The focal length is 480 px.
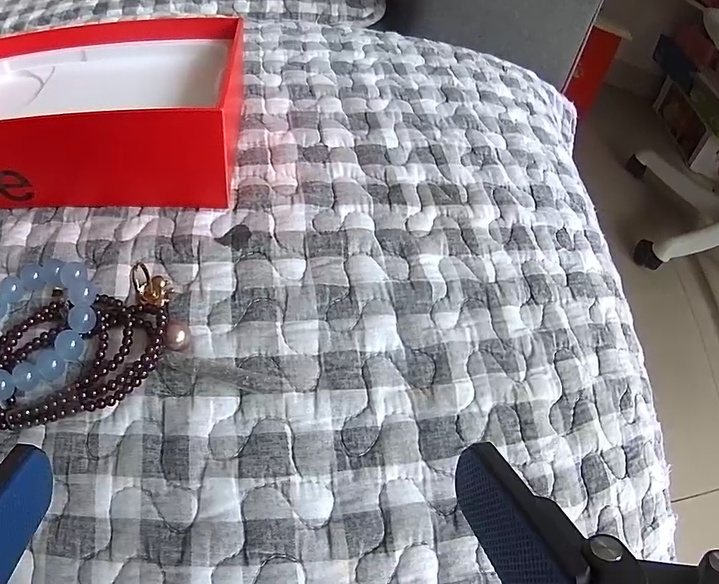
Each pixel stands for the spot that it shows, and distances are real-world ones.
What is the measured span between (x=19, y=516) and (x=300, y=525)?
9.4 centimetres

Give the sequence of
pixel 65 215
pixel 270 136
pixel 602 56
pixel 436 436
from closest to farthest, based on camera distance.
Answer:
pixel 436 436
pixel 65 215
pixel 270 136
pixel 602 56

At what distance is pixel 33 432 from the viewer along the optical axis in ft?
0.465

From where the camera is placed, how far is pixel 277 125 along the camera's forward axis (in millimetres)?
261

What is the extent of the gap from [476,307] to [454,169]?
9.0 cm

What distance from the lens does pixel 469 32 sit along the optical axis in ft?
1.285

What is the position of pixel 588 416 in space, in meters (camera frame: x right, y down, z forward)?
(0.105, 0.053, 0.194)

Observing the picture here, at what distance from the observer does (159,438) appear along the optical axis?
15.3cm

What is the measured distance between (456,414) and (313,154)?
152 millimetres

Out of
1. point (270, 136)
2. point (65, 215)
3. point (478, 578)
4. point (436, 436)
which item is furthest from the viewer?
point (270, 136)

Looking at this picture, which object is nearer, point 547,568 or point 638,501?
point 547,568

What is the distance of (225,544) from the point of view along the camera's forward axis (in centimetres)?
13.6

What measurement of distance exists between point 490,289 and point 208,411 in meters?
0.137

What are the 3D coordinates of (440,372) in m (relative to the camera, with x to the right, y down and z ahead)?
(0.033, 0.032, 0.191)

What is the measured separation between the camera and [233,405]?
166 millimetres

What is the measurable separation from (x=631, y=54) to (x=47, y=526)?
1.773 meters

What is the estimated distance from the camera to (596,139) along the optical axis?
1.099 m

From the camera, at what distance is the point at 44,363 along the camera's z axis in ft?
0.498

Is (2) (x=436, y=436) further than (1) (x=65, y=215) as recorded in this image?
No

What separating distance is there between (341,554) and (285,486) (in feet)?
0.101

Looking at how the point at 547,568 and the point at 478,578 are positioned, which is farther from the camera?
the point at 478,578

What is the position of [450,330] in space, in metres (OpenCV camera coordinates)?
(0.039, 0.016, 0.202)

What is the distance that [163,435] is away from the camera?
154mm
